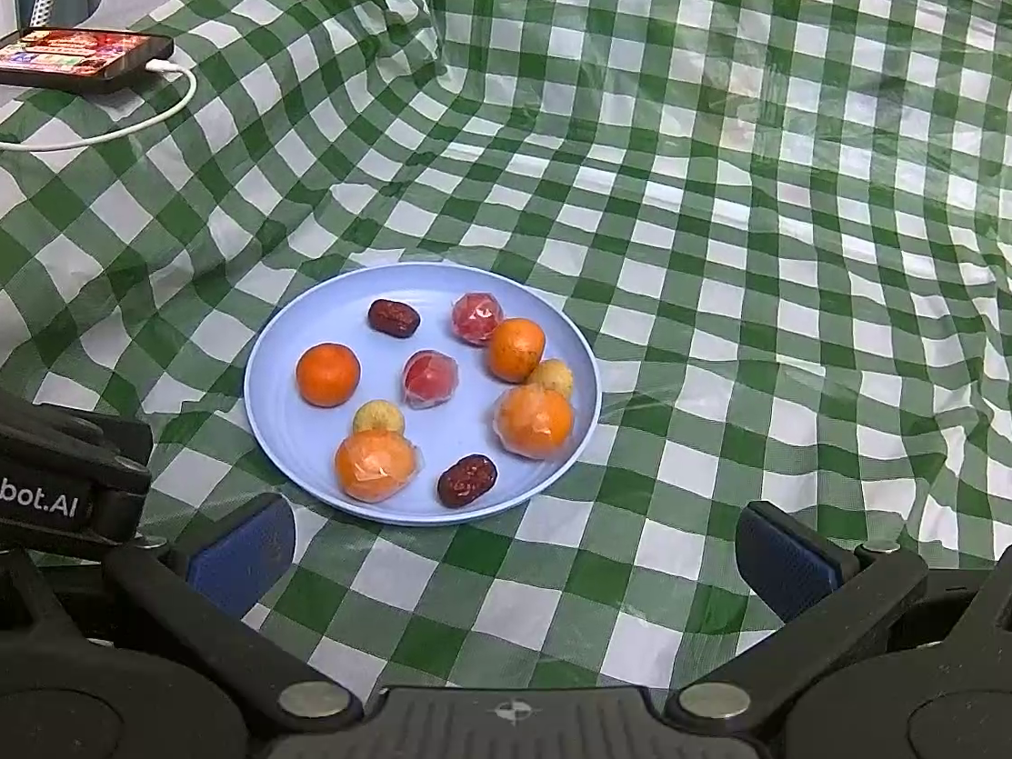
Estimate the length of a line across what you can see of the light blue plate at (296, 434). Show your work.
Physical span ≈ 20.0 cm
Opposite edges: (244, 393), (600, 393)
Apparent span = 600 - 244 = 356 px
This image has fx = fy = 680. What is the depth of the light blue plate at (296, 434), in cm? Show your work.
Distance from the camera = focal length * physical span / apparent span = 680 * 20.0 / 356 = 38.2 cm
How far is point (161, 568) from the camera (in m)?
0.081
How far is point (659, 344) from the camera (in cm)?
45.3
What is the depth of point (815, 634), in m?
0.068
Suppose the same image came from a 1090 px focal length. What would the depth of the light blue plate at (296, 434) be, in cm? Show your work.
Distance from the camera = focal length * physical span / apparent span = 1090 * 20.0 / 356 = 61.2 cm
